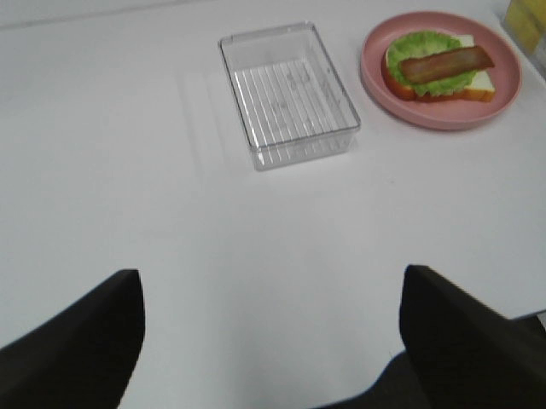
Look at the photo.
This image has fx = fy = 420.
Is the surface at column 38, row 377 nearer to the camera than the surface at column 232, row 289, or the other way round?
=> the surface at column 38, row 377
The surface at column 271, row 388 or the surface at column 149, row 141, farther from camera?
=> the surface at column 149, row 141
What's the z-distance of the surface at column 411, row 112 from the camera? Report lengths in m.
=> about 0.524 meters
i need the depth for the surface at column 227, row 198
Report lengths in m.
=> about 0.485 meters
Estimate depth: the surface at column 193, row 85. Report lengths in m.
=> about 0.581 meters
